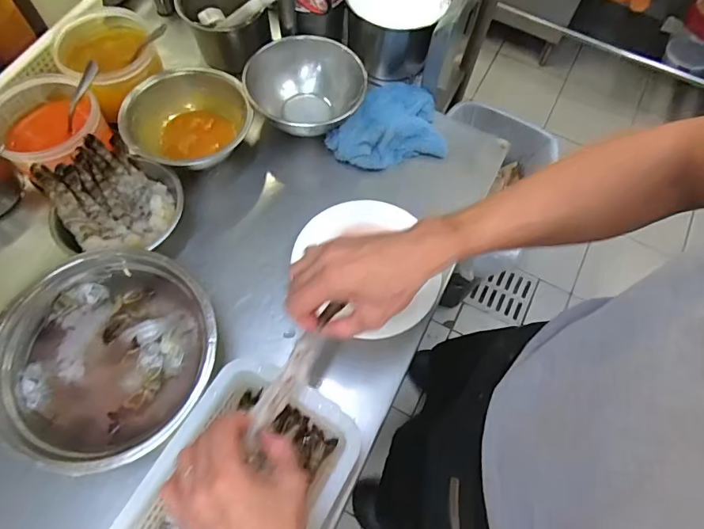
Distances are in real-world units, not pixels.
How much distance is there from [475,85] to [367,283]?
1715 mm

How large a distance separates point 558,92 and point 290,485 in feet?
6.668

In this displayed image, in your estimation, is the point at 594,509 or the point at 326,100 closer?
the point at 594,509

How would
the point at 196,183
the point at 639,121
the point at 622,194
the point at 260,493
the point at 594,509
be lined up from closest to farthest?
1. the point at 594,509
2. the point at 260,493
3. the point at 622,194
4. the point at 196,183
5. the point at 639,121

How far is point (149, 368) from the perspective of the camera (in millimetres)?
496

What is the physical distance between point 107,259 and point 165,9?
0.518 metres

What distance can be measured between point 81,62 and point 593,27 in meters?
2.063

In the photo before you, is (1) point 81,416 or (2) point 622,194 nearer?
(2) point 622,194

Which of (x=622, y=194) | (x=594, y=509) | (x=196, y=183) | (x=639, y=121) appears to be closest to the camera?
(x=594, y=509)

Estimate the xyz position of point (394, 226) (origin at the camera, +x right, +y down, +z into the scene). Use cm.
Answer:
(5.8, -5.2, 62.7)

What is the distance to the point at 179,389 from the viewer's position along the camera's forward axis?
1.650 feet

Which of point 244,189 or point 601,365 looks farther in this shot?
point 244,189

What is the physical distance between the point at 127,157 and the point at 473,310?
1.149 meters

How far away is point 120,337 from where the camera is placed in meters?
0.520

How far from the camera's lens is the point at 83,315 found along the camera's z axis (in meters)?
0.525

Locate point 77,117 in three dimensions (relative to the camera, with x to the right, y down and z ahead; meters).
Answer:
(-0.381, -0.204, 0.630)

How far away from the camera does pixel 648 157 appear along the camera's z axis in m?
0.362

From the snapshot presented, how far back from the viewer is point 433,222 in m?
0.395

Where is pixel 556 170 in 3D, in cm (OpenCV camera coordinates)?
(17.9, -8.2, 39.7)

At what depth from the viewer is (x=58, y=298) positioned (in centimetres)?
51.8

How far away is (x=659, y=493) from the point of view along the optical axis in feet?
0.781

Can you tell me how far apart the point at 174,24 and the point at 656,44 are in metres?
2.213

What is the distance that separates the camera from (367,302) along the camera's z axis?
1.274ft
